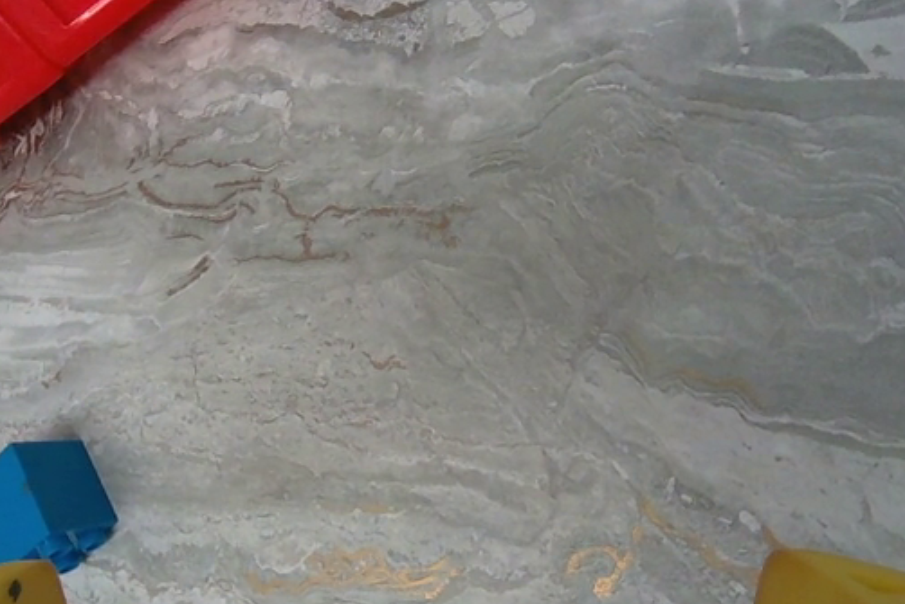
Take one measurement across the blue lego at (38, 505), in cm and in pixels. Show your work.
Actual span ≈ 4.9 cm
Edge pixels: (11, 446), (68, 571)
Span in the image = √((68 - 11)² + (571 - 446)²) = 137 px
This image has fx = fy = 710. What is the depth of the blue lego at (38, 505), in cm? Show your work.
Depth = focal length · actual span / span in the image = 710 · 4.9 / 137 = 25.4 cm
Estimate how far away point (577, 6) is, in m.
0.218
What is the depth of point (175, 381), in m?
0.266
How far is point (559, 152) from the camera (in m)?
0.215
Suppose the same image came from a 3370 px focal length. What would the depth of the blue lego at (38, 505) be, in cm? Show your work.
Depth = focal length · actual span / span in the image = 3370 · 4.9 / 137 = 120.5 cm
